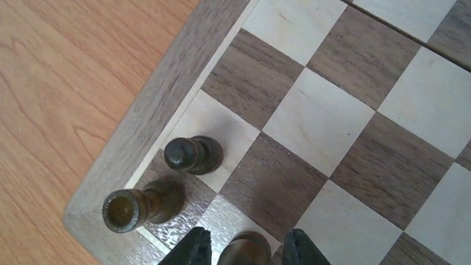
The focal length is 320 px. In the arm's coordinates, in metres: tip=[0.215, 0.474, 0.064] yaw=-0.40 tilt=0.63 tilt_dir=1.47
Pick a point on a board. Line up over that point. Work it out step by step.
Board: pixel (362, 140)
Where the gripper would land: (262, 229)
Error right in the image ≈ 0.036 m
Error up in the image ≈ 0.031 m
Image right, in the arm's axes = (cos(yaw), sin(yaw)) = (cos(-0.40), sin(-0.40)) = (0.921, -0.389)
Image up, in the arm's axes = (-sin(yaw), cos(yaw)) = (0.389, 0.921)
Move = error right × image right + error up × image up = 0.036 × (0.921, -0.389) + 0.031 × (0.389, 0.921) = (0.045, 0.015) m
New position = tip + move = (0.215, 0.474) + (0.045, 0.015) = (0.260, 0.489) m
Distance to move = √(0.045² + 0.015²) = 0.047 m
Lined up to begin with (within 0.02 m)? 0.047 ≥ 0.02, so no
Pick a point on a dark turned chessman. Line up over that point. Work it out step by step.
Dark turned chessman: pixel (157, 203)
Where the gripper would land: (262, 229)
Error right in the image ≈ -0.034 m
Error up in the image ≈ 0.009 m
Image right, in the arm's axes = (cos(yaw), sin(yaw)) = (cos(-0.40), sin(-0.40)) = (0.921, -0.389)
Image up, in the arm's axes = (-sin(yaw), cos(yaw)) = (0.389, 0.921)
Move = error right × image right + error up × image up = -0.034 × (0.921, -0.389) + 0.009 × (0.389, 0.921) = (-0.028, 0.022) m
New position = tip + move = (0.215, 0.474) + (-0.028, 0.022) = (0.187, 0.496) m
Distance to move = √((-0.028)² + 0.022²) = 0.036 m
Lined up to begin with (within 0.02 m)? 0.036 ≥ 0.02, so no
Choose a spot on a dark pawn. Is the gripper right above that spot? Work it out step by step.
Dark pawn: pixel (196, 154)
Where the gripper would land: (262, 229)
Error right in the image ≈ -0.018 m
Error up in the image ≈ 0.026 m
Image right, in the arm's axes = (cos(yaw), sin(yaw)) = (cos(-0.40), sin(-0.40)) = (0.921, -0.389)
Image up, in the arm's axes = (-sin(yaw), cos(yaw)) = (0.389, 0.921)
Move = error right × image right + error up × image up = -0.018 × (0.921, -0.389) + 0.026 × (0.389, 0.921) = (-0.006, 0.031) m
New position = tip + move = (0.215, 0.474) + (-0.006, 0.031) = (0.209, 0.505) m
Distance to move = √((-0.006)² + 0.031²) = 0.032 m
Lined up (within 0.02 m)? 0.032 ≥ 0.02, so no
